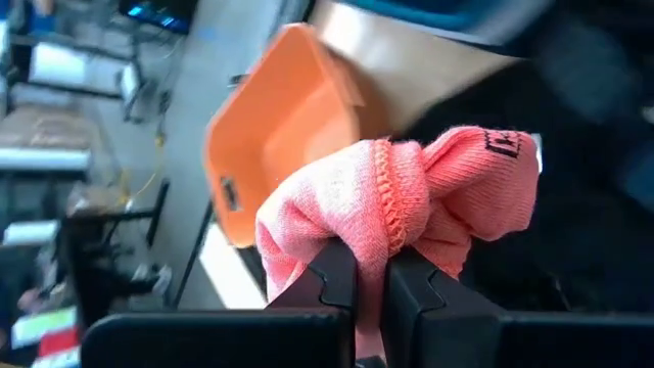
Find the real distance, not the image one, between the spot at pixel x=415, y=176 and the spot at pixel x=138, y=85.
It's about 365.2 cm.
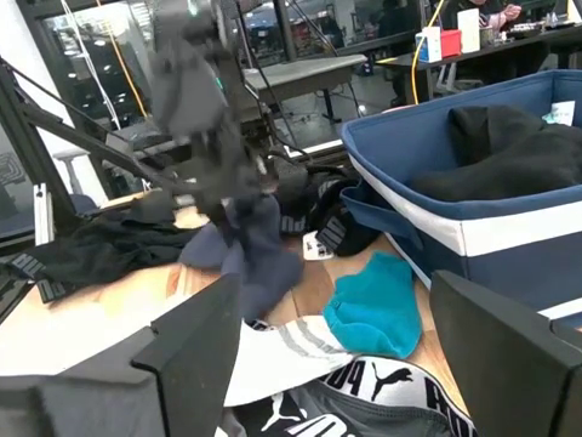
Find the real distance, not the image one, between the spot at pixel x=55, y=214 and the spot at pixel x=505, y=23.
It's about 271.9 cm.
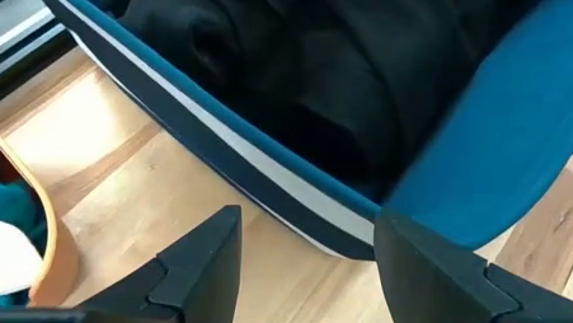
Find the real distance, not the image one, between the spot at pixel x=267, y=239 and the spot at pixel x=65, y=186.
It's about 13.6 cm.
